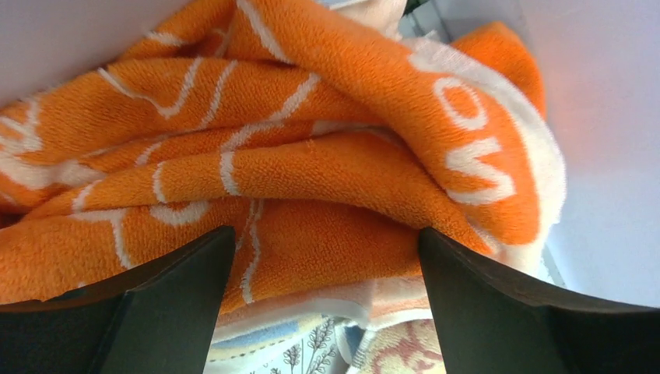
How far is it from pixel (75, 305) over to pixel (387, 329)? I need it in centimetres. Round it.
The distance is about 16 cm.
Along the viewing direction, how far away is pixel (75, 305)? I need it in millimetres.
Pixel (75, 305) sits about 62 mm away.
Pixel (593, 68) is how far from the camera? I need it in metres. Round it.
Looks like 0.19 m.
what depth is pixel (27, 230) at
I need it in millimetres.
Pixel (27, 230) sits about 125 mm away.
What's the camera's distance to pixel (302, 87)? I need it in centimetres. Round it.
Its depth is about 13 cm.
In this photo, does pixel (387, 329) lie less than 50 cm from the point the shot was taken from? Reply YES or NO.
YES
